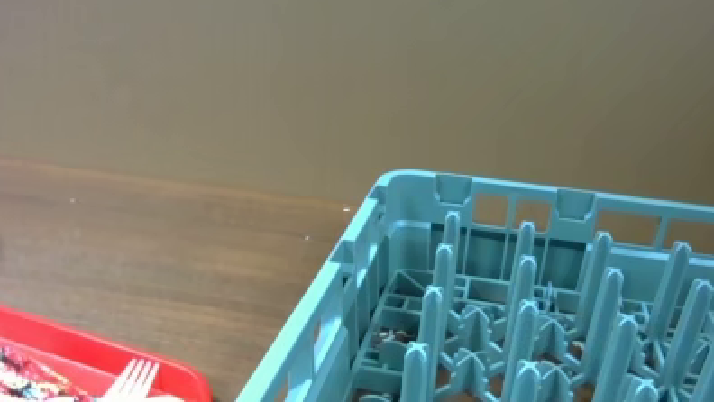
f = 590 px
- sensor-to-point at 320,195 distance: 666 millimetres
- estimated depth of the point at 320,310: 291 millimetres
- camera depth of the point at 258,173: 677 millimetres
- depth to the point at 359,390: 370 millimetres
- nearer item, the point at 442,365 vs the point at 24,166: the point at 442,365
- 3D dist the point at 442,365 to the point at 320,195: 318 millimetres
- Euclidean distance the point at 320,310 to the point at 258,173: 405 millimetres
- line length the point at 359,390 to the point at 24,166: 559 millimetres
